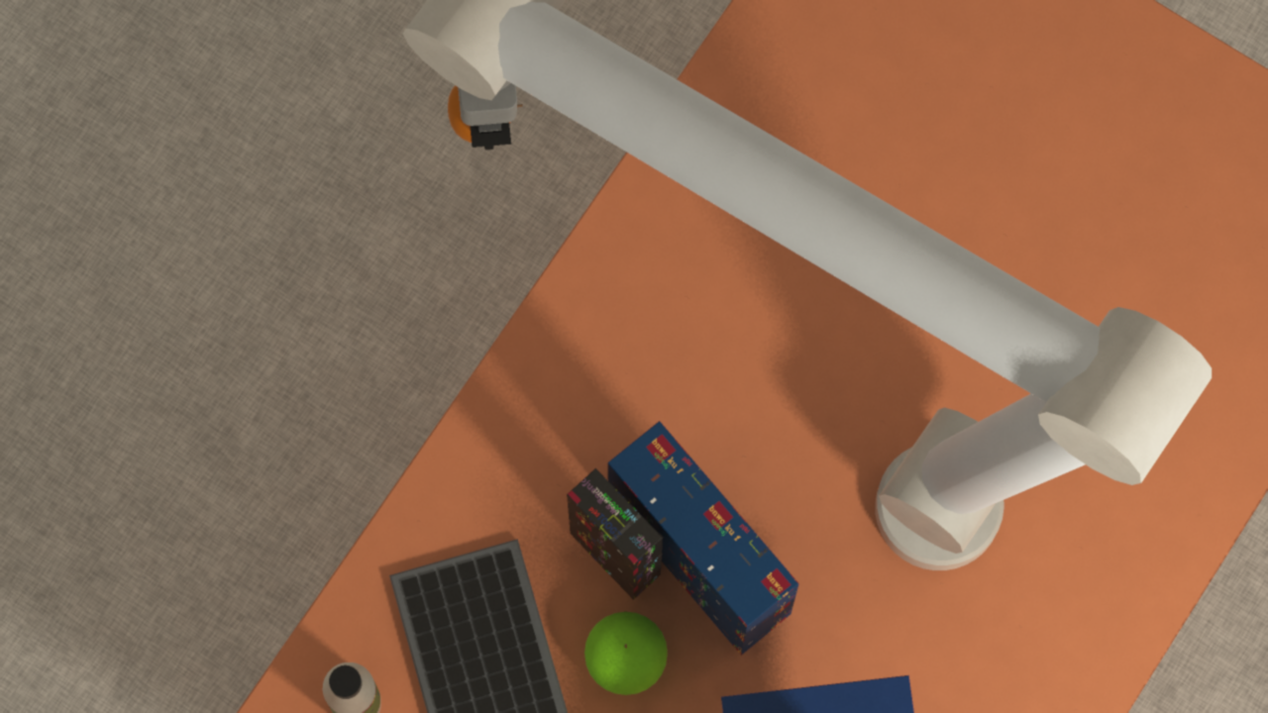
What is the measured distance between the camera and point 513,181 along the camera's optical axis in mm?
4002

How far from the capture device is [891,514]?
3.236m

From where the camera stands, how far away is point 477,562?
3242 mm

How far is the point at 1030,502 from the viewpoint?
327.5cm

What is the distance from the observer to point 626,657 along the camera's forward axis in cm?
316.3

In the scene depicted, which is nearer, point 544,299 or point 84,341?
point 544,299

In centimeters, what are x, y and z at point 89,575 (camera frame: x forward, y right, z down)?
(388.1, -63.4, 25.6)

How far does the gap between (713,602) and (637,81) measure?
25.48 inches

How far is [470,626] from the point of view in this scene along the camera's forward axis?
3.227 metres

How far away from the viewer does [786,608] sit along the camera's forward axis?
3.178 metres

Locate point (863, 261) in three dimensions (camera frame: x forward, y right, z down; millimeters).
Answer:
(2622, 181, -74)

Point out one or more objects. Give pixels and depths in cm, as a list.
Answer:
- bottle (351,689): 309.3 cm

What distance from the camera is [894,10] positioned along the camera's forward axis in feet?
11.165

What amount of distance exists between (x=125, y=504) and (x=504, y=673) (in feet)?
2.769

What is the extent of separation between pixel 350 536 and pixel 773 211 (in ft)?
4.459

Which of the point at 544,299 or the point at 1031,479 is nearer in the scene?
the point at 1031,479

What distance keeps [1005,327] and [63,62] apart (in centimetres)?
178.9

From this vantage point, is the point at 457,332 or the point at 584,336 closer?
the point at 584,336
